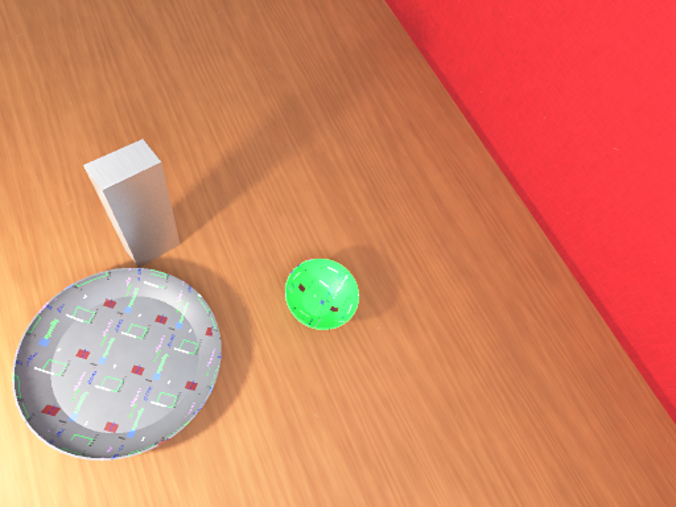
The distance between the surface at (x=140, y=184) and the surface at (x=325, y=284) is 31.3 cm.
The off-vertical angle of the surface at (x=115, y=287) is 50 degrees.
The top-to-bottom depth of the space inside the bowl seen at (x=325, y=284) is 3.7 cm.
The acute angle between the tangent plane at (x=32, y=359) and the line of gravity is 45 degrees.
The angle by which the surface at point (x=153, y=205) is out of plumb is 0 degrees.
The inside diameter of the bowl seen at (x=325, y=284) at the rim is 10.9 cm.
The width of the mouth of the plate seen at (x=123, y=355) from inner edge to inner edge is 24.2 cm.
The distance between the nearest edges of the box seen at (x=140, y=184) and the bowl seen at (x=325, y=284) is 17.6 cm.
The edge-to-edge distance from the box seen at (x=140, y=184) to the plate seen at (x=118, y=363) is 1.3 cm.
